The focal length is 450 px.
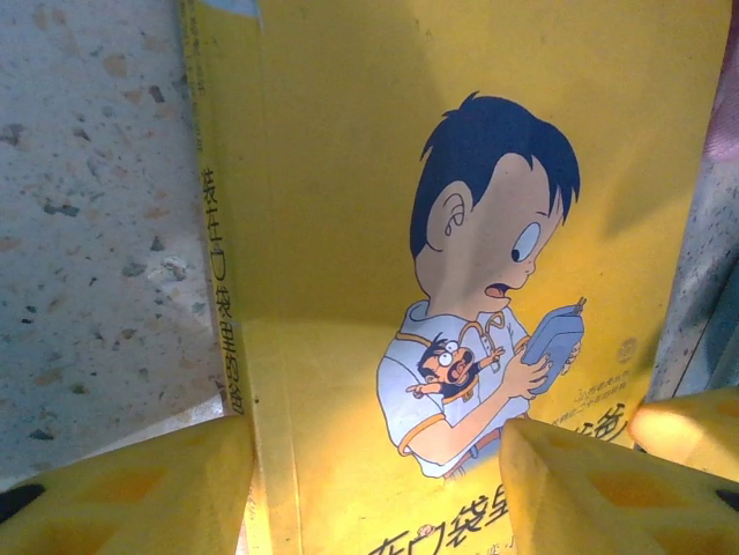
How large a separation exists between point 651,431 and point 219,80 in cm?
17.8

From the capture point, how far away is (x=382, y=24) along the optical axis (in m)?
0.081

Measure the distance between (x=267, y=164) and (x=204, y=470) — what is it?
5.2 centimetres

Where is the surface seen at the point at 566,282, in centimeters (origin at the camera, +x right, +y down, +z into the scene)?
(5.5, 0.2, 12.6)

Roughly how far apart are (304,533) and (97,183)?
0.090m

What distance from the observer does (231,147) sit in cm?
7.7

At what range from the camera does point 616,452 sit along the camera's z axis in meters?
0.073

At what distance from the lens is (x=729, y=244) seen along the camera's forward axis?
0.198 meters

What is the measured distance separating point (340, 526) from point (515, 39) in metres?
0.122

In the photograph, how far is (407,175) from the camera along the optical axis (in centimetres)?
9.3

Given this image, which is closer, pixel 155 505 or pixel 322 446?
pixel 155 505

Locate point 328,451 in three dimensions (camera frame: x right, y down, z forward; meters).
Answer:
(-0.010, 0.041, 0.105)

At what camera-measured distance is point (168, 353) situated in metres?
0.093

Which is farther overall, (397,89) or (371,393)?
(371,393)

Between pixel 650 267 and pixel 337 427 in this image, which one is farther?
pixel 650 267

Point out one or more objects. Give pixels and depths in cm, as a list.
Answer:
- yellow picture book (346,209): 8.9 cm

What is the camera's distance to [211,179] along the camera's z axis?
80 millimetres

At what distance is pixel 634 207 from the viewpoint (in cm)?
12.9
